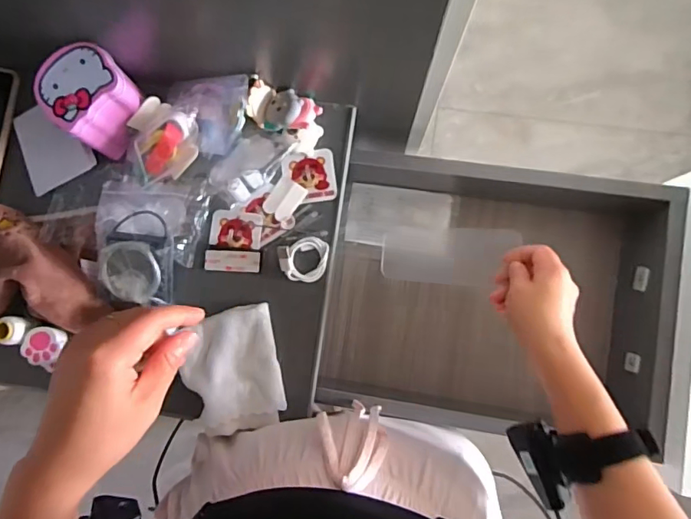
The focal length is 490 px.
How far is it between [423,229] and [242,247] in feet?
0.797

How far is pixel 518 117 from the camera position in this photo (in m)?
1.214

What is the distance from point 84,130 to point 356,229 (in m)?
0.338

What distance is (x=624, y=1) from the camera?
1303mm

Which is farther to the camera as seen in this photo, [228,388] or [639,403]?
[639,403]

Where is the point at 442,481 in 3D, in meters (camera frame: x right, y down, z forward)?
(0.078, 0.182, 0.413)

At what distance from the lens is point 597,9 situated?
1118mm

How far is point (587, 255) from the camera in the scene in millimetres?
631

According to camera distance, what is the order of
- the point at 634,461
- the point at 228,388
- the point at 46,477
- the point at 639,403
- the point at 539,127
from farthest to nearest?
1. the point at 539,127
2. the point at 639,403
3. the point at 228,388
4. the point at 634,461
5. the point at 46,477

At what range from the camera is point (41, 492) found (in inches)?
10.12

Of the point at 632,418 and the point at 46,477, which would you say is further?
the point at 632,418

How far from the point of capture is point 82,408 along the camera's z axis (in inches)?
10.30

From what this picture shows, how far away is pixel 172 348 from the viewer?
30.5cm

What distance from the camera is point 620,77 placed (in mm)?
1150

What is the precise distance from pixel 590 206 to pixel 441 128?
2.189 feet

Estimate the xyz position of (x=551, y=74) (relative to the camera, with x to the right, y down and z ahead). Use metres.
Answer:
(0.469, -0.425, 1.174)

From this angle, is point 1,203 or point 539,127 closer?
point 1,203

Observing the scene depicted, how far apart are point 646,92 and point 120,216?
1.163 m

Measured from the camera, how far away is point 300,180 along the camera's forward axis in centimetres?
51.6

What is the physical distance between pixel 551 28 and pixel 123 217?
106.1cm

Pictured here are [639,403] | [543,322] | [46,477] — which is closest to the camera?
[46,477]

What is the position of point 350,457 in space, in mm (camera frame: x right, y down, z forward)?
(3, 158, 393)

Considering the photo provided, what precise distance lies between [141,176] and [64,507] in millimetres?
310
